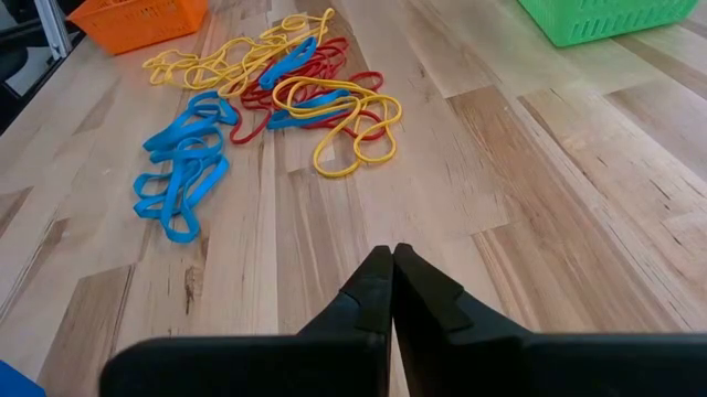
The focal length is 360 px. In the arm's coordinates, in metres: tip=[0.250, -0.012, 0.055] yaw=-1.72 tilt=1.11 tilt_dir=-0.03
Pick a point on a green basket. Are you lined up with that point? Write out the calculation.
Green basket: pixel (576, 21)
Where the gripper would land if lowered vertically: (417, 342)
Gap right in the image ≈ 0.136 m
Gap up in the image ≈ 0.205 m
Image right, in the arm's axes = (cos(yaw), sin(yaw)) = (cos(-1.72), sin(-1.72)) = (-0.149, -0.989)
Image up, in the arm's axes = (-sin(yaw), cos(yaw)) = (0.989, -0.149)
Move = gap right × image right + gap up × image up = 0.136 × (-0.149, -0.989) + 0.205 × (0.989, -0.149) = (0.182, -0.165) m
New position = tip + move = (0.250, -0.012) + (0.182, -0.165) = (0.432, -0.177) m
Distance to move = √(0.182² + (-0.165)²) = 0.246 m
Lined up (within 0.02 m)? 0.246 ≥ 0.02, so no
